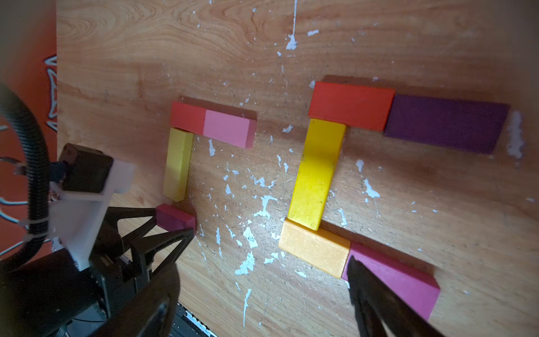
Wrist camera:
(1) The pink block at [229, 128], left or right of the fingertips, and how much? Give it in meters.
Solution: 0.039 meters left
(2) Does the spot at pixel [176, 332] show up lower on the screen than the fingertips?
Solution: yes
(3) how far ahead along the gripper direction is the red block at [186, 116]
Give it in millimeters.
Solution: approx. 169 millimeters
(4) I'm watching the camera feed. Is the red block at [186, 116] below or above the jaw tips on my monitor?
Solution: above
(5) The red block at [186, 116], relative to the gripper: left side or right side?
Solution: left
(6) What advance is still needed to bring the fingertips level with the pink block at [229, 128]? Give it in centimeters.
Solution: approx. 13.6 centimeters
